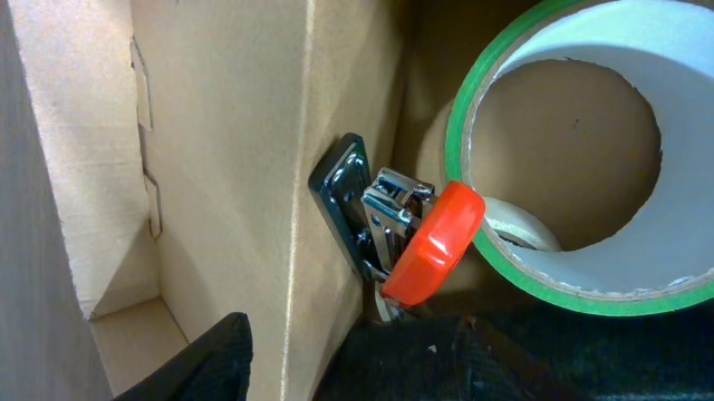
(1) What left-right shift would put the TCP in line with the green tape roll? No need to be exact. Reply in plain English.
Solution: I'd say 87 mm to the right.
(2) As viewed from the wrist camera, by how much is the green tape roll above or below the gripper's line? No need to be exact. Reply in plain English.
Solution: Go 9 mm up.
